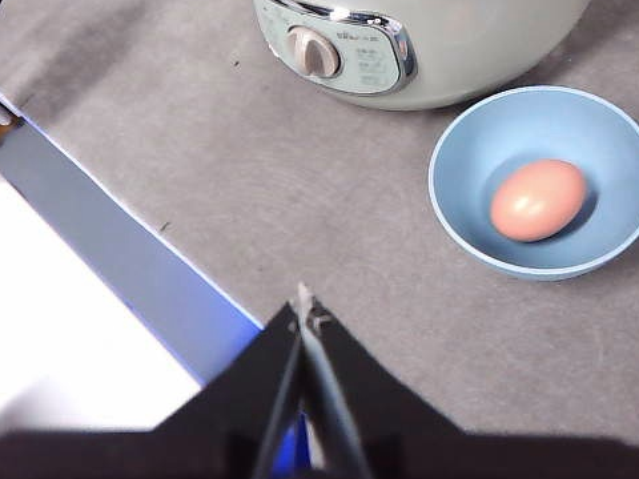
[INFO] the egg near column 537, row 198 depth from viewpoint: 35.0 cm
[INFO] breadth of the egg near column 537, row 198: 5.7 cm
